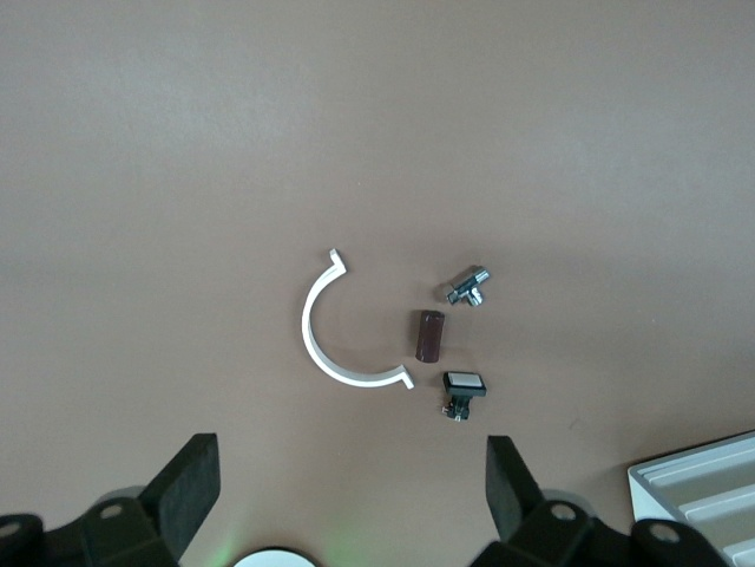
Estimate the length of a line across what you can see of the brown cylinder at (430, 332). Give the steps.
True size: about 6.5 cm
Endpoints: (427, 362), (433, 310)
Size in the image = sqrt((433 - 427)^2 + (362 - 310)^2) = 52 px
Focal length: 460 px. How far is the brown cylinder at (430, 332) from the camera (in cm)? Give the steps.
Depth = focal length * true size / size in the image = 460 * 6.5 / 52 = 57.5 cm
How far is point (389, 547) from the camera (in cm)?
66.8
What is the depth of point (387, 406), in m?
0.61
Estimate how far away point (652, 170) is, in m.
0.55
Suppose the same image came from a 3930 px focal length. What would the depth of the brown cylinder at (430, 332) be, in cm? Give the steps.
Depth = focal length * true size / size in the image = 3930 * 6.5 / 52 = 491.2 cm
